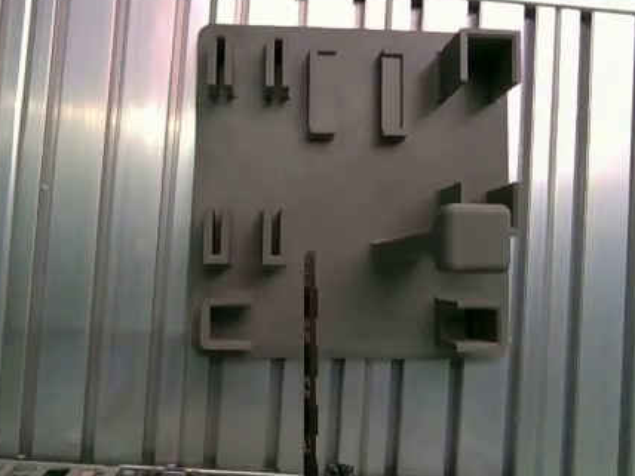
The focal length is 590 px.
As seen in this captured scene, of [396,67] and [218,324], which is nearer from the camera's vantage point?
[218,324]

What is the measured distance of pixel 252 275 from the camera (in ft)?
1.234

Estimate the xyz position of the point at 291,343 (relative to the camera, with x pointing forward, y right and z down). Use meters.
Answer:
(0.376, -0.017, 0.068)

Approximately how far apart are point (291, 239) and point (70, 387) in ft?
0.560

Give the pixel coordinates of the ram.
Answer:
(307, 341)

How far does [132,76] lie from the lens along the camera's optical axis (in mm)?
382

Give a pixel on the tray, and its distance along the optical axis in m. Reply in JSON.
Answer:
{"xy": [349, 178], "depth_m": 0.388}

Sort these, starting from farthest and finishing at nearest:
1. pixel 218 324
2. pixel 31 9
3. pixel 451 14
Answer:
pixel 451 14
pixel 31 9
pixel 218 324

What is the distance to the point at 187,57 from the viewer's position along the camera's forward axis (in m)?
0.387

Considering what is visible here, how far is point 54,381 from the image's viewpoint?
36.0 centimetres

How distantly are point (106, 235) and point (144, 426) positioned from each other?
0.126 m

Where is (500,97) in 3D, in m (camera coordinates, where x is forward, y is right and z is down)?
(0.393, 0.118, -0.091)

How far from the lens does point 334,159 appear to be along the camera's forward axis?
38.8 cm

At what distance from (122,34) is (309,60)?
0.126 metres

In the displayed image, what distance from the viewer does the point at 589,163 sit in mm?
414

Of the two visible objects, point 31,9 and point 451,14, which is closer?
point 31,9

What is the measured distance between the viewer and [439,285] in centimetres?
39.0

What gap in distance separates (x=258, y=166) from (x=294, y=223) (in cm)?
4.3

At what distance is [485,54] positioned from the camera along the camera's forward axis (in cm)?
38.8
